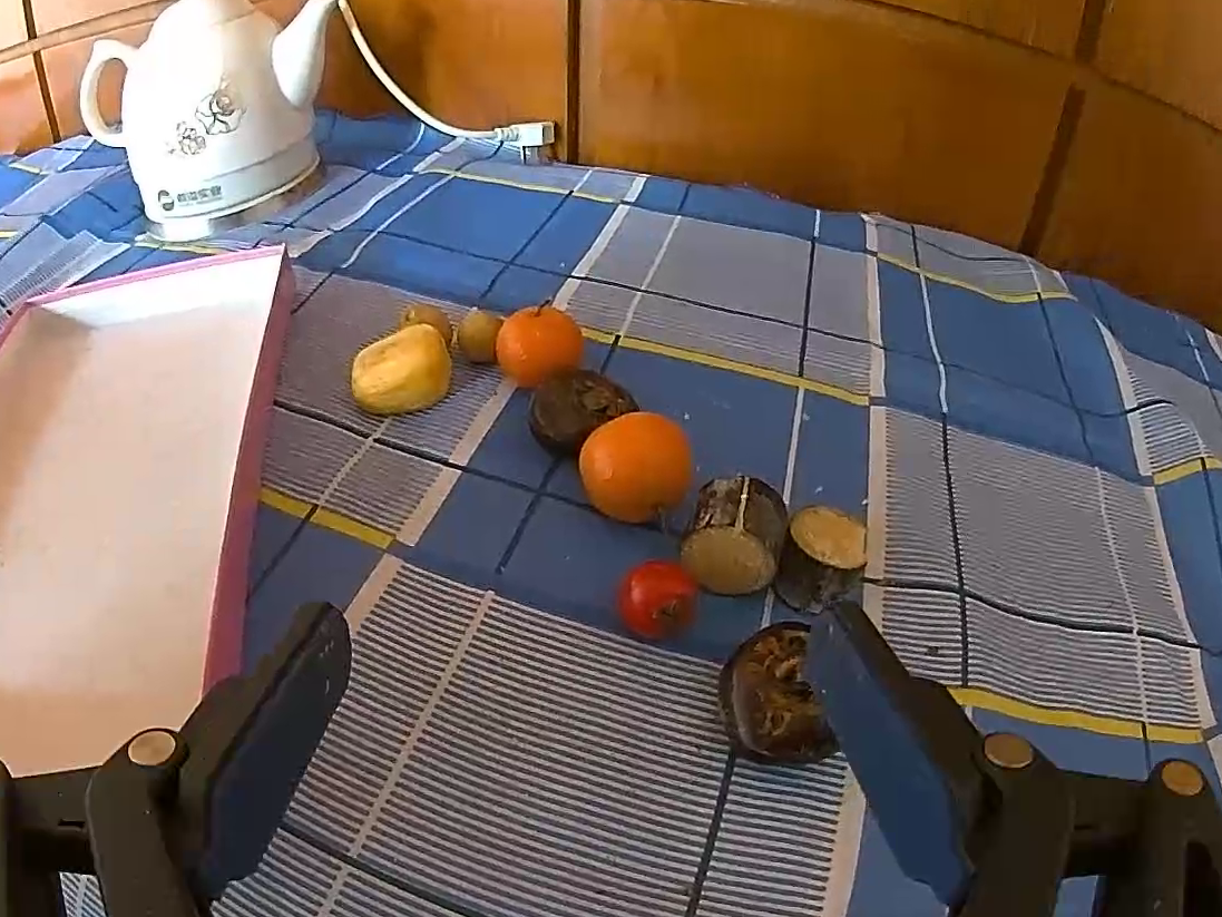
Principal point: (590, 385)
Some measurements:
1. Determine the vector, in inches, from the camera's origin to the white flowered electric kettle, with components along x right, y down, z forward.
(-9.6, -7.8, 15.2)
